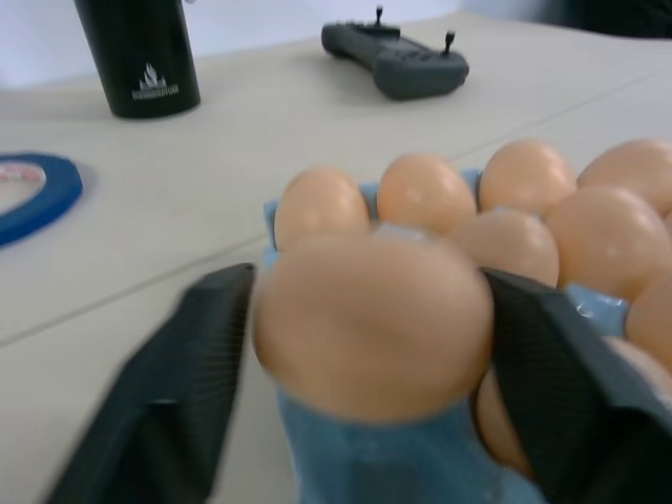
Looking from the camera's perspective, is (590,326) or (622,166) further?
(622,166)

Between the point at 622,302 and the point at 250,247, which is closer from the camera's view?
the point at 622,302

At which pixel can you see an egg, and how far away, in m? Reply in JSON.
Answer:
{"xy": [373, 324], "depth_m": 0.077}

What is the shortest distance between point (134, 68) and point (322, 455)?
362 millimetres

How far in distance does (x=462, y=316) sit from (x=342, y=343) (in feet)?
0.078

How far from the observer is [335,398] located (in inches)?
3.15

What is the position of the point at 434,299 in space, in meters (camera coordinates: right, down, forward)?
(0.019, 0.009, 0.079)

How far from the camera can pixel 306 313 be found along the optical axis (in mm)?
81

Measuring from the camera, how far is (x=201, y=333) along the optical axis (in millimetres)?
69

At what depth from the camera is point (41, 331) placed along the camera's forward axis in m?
0.174

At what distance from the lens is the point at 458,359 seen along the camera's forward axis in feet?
0.258

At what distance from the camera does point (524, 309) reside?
77mm

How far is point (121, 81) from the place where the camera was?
35.0cm

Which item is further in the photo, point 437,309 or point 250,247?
point 250,247

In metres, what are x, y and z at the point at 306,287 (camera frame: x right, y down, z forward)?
(-0.005, 0.007, 0.083)

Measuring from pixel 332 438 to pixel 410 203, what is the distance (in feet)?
0.312

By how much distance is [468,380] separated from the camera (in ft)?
0.267

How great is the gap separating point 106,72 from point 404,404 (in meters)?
0.383
